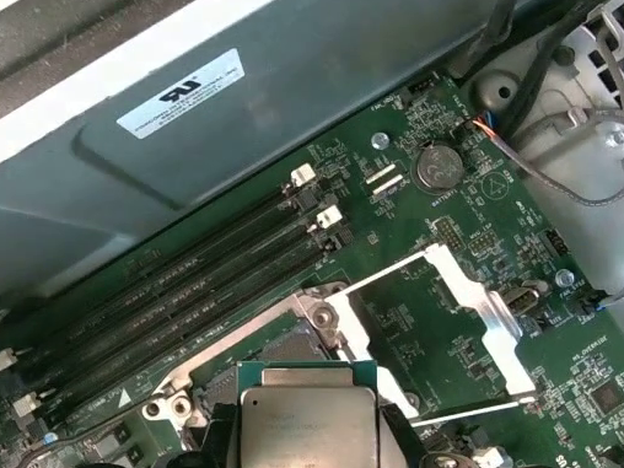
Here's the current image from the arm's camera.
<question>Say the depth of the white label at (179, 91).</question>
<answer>~4.1 in.</answer>
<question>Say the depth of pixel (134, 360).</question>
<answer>~8.1 in.</answer>
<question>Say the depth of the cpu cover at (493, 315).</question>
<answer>~6.5 in.</answer>
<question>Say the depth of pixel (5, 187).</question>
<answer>~3.8 in.</answer>
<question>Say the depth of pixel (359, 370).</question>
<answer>~6.0 in.</answer>
